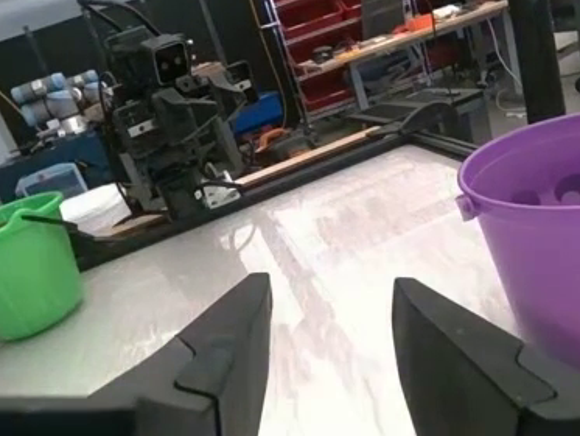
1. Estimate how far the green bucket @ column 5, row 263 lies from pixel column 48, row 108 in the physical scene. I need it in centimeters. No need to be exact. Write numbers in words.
Two hundred fifty-one centimetres
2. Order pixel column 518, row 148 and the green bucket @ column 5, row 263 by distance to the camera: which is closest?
Pixel column 518, row 148
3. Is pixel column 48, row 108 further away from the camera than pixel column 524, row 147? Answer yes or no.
Yes
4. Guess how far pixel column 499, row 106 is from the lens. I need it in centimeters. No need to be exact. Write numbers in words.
Three hundred sixty-two centimetres
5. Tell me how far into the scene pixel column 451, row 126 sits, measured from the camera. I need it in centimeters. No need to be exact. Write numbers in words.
Eighty-one centimetres
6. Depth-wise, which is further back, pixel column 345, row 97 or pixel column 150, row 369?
Pixel column 345, row 97
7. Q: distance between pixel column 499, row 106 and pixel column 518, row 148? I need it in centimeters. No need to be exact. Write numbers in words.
Three hundred sixty-one centimetres
